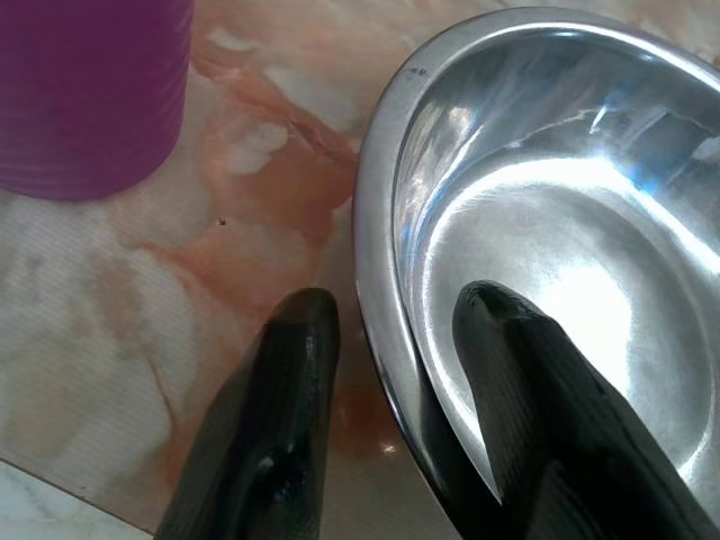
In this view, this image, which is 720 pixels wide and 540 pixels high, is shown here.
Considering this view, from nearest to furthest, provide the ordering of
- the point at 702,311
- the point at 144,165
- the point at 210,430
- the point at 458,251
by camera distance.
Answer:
the point at 210,430 → the point at 144,165 → the point at 458,251 → the point at 702,311

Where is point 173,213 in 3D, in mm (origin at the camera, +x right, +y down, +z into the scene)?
(-51, -16, 123)

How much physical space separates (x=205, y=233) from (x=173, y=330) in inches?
1.10

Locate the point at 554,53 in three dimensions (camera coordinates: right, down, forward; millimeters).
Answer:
(58, -66, 135)

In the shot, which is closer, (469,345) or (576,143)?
(469,345)

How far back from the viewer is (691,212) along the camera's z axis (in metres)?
0.170

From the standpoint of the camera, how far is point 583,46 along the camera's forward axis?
0.137m

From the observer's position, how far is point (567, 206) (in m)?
0.168

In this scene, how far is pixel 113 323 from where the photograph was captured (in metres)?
0.107

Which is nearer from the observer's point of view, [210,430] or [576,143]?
[210,430]

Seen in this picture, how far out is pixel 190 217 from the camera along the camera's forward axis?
0.124 m

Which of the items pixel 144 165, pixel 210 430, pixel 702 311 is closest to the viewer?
pixel 210 430

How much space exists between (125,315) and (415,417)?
0.075 meters

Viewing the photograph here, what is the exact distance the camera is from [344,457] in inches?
4.45

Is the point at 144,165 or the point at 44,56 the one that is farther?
the point at 144,165

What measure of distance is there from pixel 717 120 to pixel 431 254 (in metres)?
0.111

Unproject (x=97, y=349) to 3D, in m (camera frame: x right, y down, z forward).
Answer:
(-0.061, 0.018, 0.104)

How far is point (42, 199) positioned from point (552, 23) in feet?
0.479

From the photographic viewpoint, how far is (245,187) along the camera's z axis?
0.132 meters

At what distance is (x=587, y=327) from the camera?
0.150m

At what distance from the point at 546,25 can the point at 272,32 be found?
92mm

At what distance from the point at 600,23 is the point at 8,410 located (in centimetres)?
18.5

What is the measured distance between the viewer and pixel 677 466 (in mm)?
137
